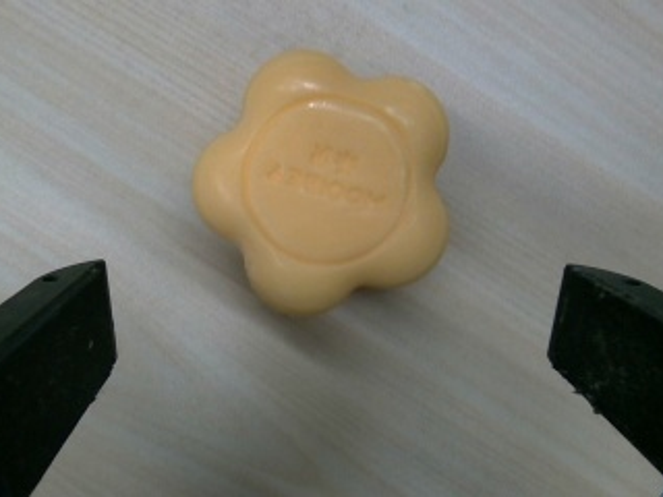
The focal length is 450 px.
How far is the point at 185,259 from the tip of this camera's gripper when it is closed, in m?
0.06

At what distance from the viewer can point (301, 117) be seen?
0.11m

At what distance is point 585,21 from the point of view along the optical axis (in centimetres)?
14.5

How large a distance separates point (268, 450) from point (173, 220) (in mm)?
83

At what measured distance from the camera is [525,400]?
152mm

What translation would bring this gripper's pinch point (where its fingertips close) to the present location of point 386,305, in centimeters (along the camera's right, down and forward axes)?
(1.9, 1.2, 3.5)

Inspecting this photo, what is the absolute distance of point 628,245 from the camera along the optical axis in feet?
0.49

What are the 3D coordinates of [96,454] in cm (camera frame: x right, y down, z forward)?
(-8.1, 7.1, 14.7)

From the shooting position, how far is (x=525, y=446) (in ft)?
0.50

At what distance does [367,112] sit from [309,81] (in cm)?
1.6

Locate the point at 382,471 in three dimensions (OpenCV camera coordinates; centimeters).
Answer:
(1.7, 7.4, 15.2)

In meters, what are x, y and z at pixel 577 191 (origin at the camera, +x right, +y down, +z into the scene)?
(0.077, -0.018, 0.149)

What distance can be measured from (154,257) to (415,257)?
8.5 cm

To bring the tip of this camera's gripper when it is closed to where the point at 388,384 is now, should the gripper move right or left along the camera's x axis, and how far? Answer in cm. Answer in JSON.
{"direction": "right", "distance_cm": 2.0}

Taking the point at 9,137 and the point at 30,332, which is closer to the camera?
the point at 30,332

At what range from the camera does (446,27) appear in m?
0.14

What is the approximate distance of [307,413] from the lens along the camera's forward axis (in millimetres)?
149

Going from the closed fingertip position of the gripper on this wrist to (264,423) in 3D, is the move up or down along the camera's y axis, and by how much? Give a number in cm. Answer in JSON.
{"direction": "down", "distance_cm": 5.2}

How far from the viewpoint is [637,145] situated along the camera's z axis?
0.487 ft

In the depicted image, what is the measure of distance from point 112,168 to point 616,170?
0.16 m

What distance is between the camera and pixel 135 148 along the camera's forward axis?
0.14 metres

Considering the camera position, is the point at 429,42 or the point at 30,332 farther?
the point at 429,42

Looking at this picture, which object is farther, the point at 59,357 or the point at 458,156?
the point at 458,156

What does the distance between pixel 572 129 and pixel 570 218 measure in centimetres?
2.8

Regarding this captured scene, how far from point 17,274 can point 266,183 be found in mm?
99
